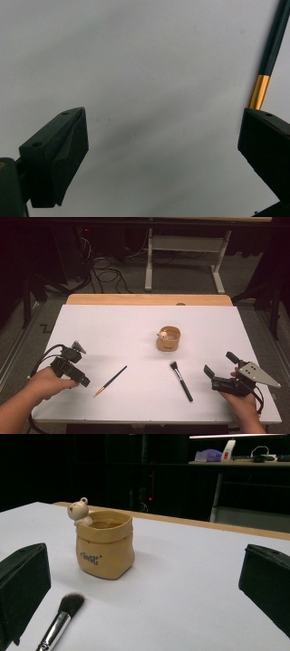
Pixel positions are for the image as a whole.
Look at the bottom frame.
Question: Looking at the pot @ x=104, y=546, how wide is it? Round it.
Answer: 8 cm.

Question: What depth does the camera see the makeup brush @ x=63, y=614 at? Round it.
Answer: 20 cm.

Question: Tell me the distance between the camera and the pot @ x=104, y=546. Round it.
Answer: 25 cm.

